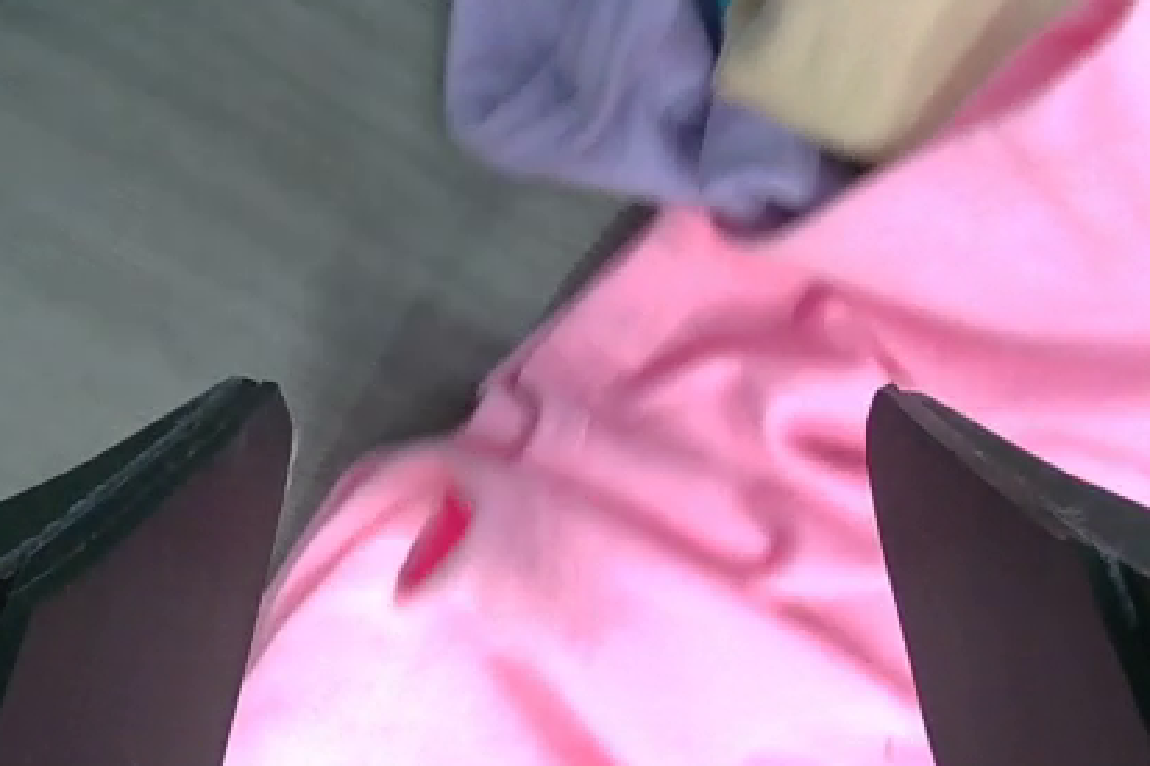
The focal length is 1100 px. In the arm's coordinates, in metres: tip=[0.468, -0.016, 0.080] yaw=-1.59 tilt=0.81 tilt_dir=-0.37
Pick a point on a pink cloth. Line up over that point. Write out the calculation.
Pink cloth: pixel (633, 720)
Where the gripper would land: (461, 332)
Gap right in the picture: about 0.032 m
Gap up in the picture: about -0.078 m
Picture right, in the arm's axes = (cos(yaw), sin(yaw)) = (cos(-1.59), sin(-1.59)) = (-0.019, -1.000)
Picture up, in the arm's axes = (-sin(yaw), cos(yaw)) = (1.000, -0.019)
Move = gap right * picture right + gap up * picture up = 0.032 * (-0.019, -1.000) + (-0.078) * (1.000, -0.019) = (-0.079, -0.031) m
Target = tip + move = (0.468, -0.016) + (-0.079, -0.031) = (0.389, -0.047) m
Distance to move = sqrt((-0.079)^2 + (-0.031)^2) = 0.085 m
Lined up already (within 0.02 m)? 0.085 >= 0.02, so no
